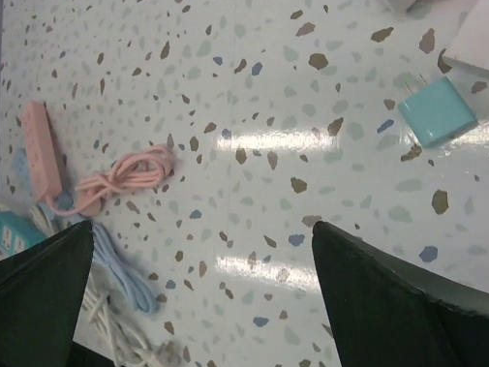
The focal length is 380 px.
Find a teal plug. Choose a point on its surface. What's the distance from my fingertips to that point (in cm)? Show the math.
Where the fingertips would meet: pixel (201, 227), depth ~ 14.9 cm
Teal plug: pixel (435, 109), depth ~ 29.9 cm
Forward = object depth - fingertip depth = 29.9 - 14.9 = 15.0 cm
Right of the fingertips ~ 18.3 cm
Down from the fingertips ~ -7.4 cm
Total distance = sqrt(forward**2 + right**2 + down**2) = sqrt(15.0**2 + 18.3**2 + (-7.4)**2) = 24.8 cm
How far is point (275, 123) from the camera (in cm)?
41.3
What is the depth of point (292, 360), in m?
0.397
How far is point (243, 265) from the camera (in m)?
0.435
